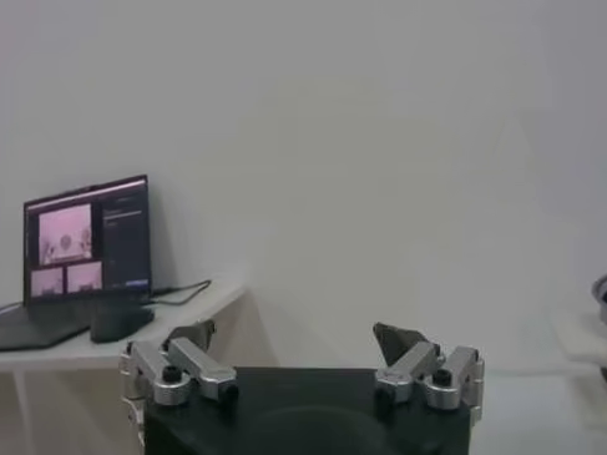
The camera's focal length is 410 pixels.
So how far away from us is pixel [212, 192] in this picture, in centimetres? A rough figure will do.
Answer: approx. 83 centimetres
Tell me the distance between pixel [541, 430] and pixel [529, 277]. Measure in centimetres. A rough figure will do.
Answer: approx. 24 centimetres
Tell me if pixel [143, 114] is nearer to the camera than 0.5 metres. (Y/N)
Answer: N
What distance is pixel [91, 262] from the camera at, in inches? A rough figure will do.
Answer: approx. 34 inches
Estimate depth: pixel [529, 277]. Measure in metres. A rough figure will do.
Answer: approx. 0.68 metres
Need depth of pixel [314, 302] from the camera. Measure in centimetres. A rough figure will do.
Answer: approx. 78 centimetres
